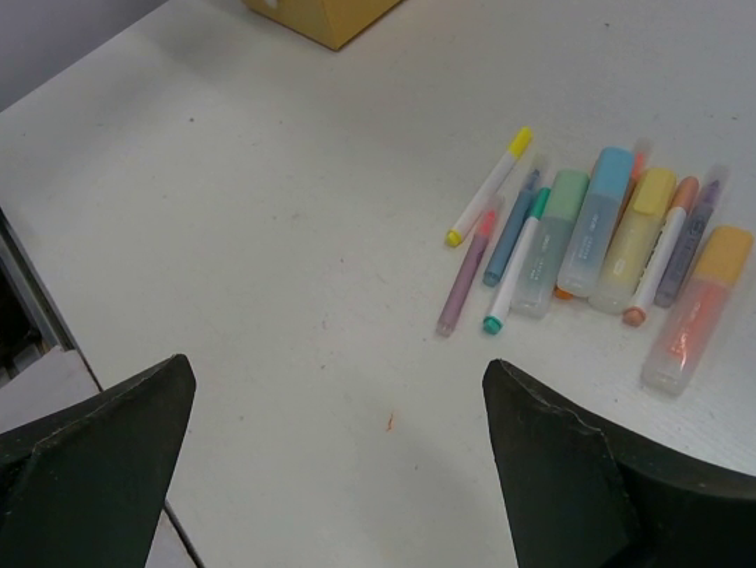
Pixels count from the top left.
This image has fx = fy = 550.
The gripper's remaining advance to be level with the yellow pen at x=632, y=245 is 0.18 metres.
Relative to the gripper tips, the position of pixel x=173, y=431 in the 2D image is lower.
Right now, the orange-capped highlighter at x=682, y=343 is 0.25 metres from the gripper tips.
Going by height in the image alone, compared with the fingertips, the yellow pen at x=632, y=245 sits higher.
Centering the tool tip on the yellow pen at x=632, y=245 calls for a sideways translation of 0.18 metres to the right.
